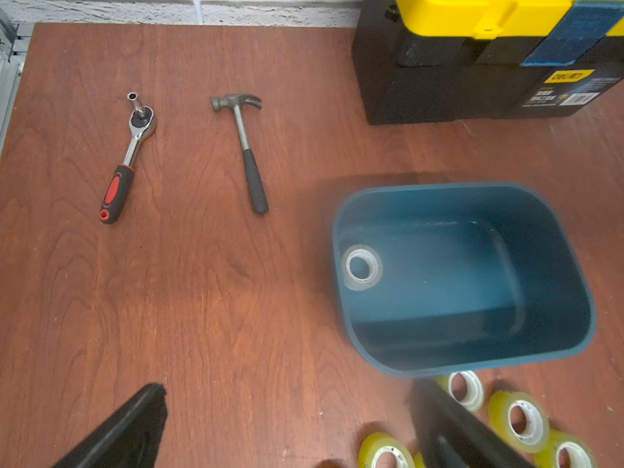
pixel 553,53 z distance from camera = 29.8 cm
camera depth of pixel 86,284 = 26.2 cm
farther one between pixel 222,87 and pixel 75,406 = pixel 222,87
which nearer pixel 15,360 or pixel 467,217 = pixel 15,360
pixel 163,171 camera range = 31.7 cm
